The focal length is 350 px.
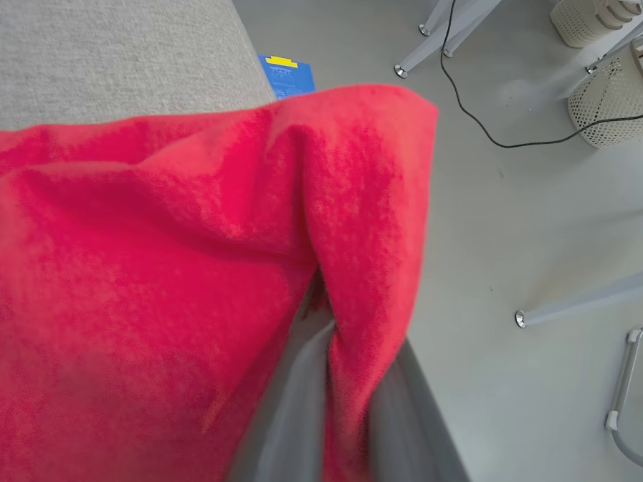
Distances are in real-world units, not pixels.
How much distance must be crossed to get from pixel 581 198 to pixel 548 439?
2.769ft

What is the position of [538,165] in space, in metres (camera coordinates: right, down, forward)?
(0.754, -0.261, 1.187)

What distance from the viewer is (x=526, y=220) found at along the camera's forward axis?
1.087 metres

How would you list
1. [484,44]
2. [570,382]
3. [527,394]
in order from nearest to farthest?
[527,394]
[570,382]
[484,44]

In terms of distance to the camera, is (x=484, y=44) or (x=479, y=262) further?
(x=484, y=44)

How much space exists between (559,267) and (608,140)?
2.154ft

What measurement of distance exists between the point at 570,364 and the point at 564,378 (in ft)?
0.173

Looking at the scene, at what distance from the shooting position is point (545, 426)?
0.877 metres

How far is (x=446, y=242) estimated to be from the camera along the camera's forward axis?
36.05 inches

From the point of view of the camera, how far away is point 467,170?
1049mm

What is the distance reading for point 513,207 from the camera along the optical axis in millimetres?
1080

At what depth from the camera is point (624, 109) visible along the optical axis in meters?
1.147

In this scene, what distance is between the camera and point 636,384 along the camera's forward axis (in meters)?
1.066

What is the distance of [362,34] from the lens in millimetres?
1038

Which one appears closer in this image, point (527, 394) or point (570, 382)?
point (527, 394)

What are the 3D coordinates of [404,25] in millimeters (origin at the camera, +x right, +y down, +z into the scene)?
(273, -710, 1126)

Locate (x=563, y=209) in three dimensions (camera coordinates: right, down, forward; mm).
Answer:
(831, -108, 1172)

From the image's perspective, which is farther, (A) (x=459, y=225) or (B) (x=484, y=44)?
(B) (x=484, y=44)

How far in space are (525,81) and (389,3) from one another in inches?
24.02

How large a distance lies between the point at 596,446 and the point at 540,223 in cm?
65.6

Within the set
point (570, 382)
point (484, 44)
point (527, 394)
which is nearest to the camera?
point (527, 394)

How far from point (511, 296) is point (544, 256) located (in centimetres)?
21.3

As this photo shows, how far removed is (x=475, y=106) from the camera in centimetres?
113.8
